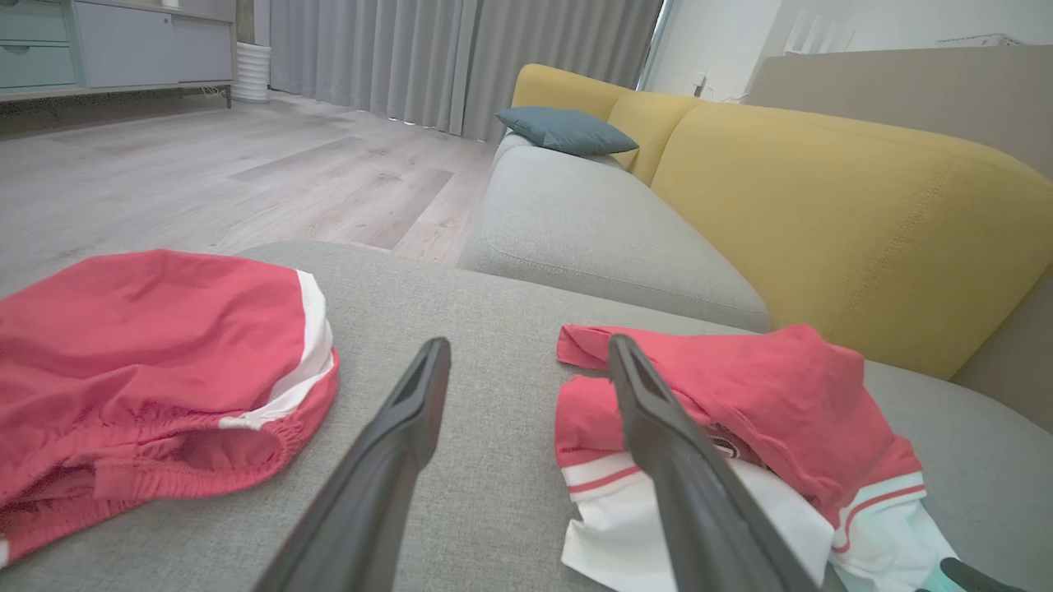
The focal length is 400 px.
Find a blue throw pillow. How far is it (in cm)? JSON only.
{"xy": [566, 131], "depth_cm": 160.7}
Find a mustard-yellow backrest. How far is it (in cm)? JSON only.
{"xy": [831, 221], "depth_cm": 67.5}
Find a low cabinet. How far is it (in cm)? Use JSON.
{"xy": [108, 44], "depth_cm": 154.7}
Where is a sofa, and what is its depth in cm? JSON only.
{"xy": [593, 238], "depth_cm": 71.6}
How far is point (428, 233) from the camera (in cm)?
148.2
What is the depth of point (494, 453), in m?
0.244
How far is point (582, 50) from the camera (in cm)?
322.1
